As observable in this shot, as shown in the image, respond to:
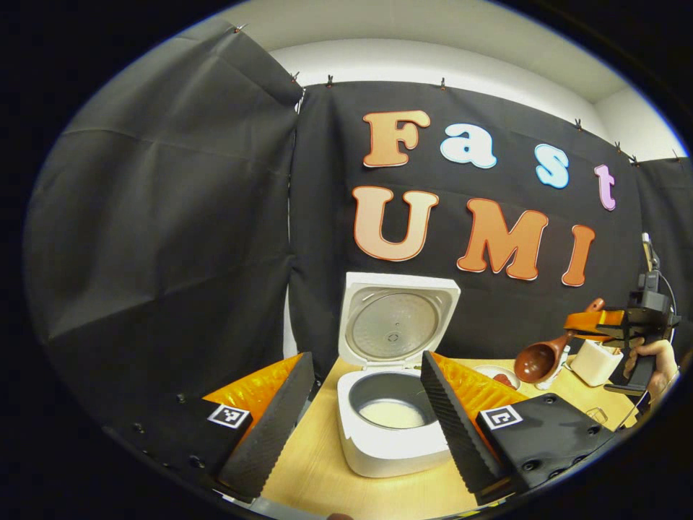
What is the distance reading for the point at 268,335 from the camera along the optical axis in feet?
2.989

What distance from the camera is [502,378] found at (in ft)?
1.897

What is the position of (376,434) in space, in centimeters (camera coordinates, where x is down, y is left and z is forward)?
(33.1, -4.1, 27.9)

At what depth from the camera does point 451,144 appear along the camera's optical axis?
768 millimetres

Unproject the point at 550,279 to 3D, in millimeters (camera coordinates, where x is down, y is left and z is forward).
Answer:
(90, -863, 698)

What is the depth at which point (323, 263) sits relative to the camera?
40.17 inches

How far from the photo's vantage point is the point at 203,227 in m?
0.552

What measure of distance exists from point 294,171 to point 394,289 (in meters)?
0.803

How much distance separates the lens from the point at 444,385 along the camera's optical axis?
0.313 ft

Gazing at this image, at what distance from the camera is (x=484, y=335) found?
81.5cm

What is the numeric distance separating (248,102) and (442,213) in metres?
0.871

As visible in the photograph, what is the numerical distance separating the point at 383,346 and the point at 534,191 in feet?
2.955

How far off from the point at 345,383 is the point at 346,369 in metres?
0.300

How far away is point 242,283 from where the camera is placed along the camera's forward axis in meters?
0.742

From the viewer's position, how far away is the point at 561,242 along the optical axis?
662mm

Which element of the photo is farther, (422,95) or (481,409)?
(422,95)

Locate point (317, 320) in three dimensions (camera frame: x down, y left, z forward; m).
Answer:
(0.327, 0.141, 1.072)

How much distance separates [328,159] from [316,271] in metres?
0.568

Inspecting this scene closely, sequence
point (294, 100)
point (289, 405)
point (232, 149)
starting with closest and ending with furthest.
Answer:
point (289, 405) → point (232, 149) → point (294, 100)

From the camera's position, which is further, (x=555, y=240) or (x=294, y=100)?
(x=294, y=100)

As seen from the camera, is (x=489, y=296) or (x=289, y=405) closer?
(x=289, y=405)

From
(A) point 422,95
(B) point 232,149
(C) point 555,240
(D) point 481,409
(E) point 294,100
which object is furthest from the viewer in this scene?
(E) point 294,100

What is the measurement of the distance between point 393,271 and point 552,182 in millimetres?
863
